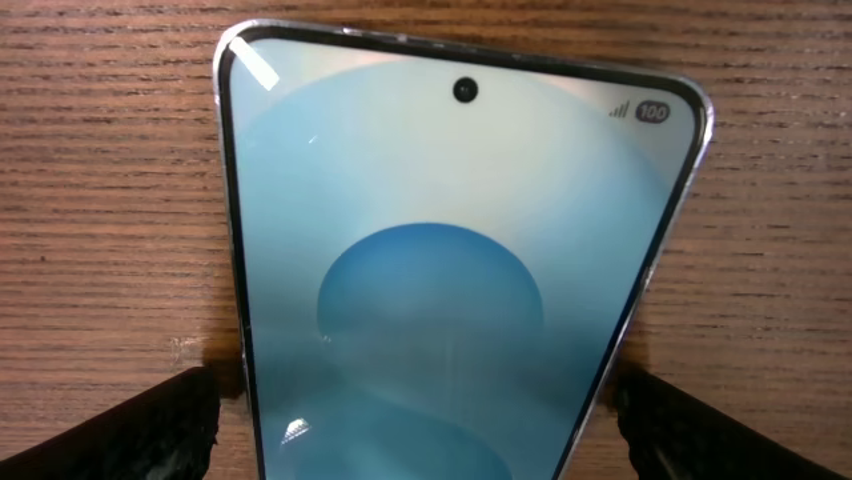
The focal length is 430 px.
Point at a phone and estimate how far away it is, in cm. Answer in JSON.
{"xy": [459, 175], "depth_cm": 6.9}
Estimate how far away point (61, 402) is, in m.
0.103
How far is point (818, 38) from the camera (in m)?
0.064
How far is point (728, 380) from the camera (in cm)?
9.5
